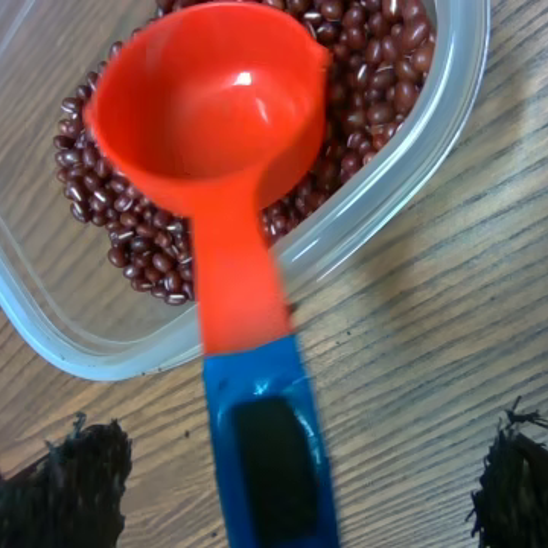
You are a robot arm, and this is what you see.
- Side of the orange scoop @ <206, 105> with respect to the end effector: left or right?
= left
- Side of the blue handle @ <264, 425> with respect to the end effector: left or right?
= left
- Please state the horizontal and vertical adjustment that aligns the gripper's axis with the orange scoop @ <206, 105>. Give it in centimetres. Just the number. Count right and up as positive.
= -3.4, 5.4
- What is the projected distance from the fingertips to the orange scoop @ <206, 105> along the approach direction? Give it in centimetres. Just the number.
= 9.2
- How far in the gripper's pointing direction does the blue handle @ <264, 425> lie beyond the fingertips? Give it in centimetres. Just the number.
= 1.2
